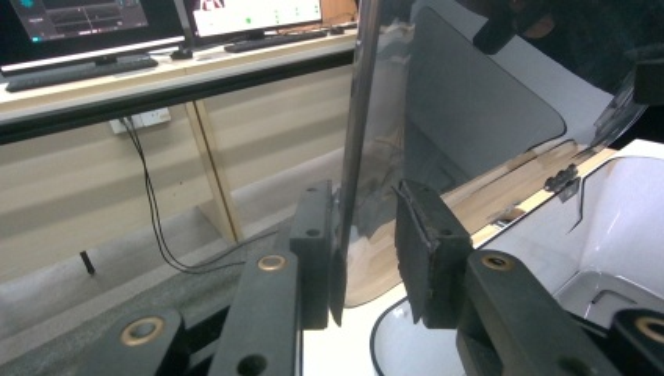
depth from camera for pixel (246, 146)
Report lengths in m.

1.342

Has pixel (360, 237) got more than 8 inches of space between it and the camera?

no

